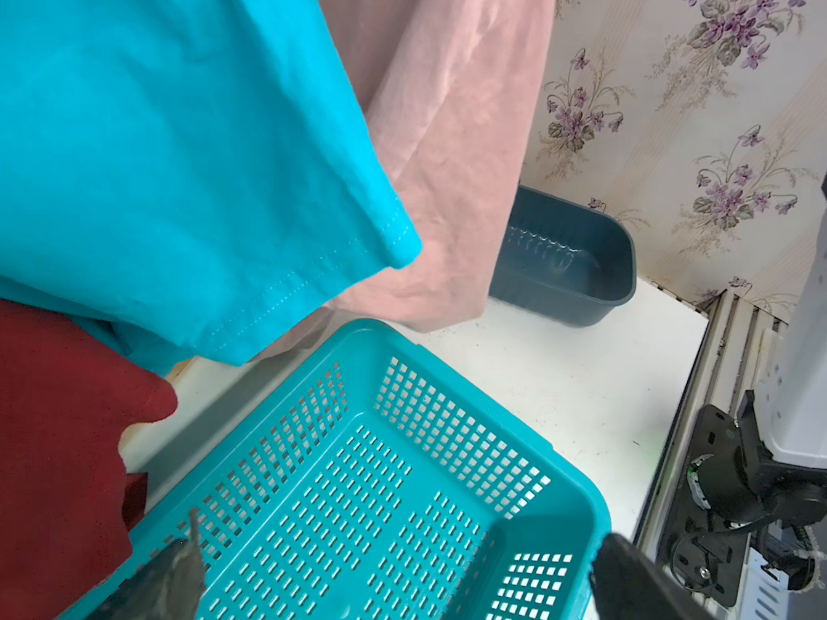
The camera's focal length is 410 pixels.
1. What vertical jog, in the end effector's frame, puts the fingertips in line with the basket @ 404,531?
down: 25.0 centimetres
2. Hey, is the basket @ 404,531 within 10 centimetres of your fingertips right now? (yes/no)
no
